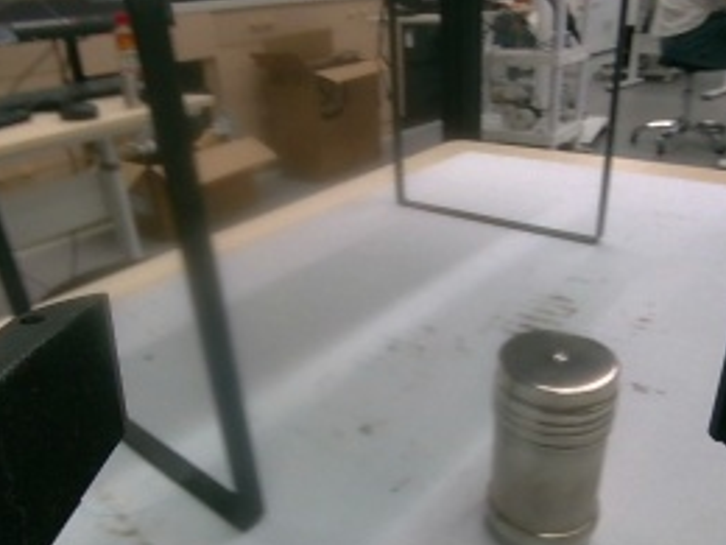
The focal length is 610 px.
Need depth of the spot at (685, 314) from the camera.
37.9 cm.
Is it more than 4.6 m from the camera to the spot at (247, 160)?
No.
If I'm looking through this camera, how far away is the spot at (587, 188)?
61.2 cm.
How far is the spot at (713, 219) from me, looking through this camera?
51.7 cm.
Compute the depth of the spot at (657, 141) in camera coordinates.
314.8 cm.
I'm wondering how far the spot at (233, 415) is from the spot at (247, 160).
232.7 cm.
